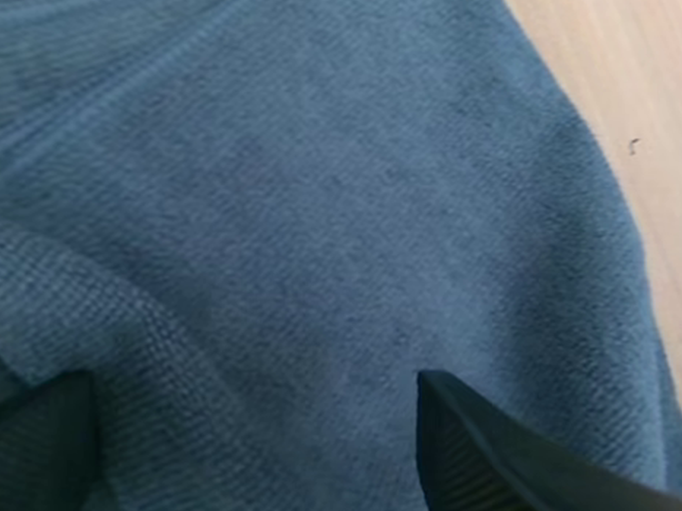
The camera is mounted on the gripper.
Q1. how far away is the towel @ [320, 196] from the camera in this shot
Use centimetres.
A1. 15.8 cm

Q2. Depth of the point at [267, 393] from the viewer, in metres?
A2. 0.140 m

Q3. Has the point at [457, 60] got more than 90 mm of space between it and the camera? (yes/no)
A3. Yes

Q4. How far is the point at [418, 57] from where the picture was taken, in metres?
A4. 0.185 m

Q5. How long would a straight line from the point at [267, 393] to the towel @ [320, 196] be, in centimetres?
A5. 5.5 cm

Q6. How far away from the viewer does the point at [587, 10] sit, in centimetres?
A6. 24.1 cm

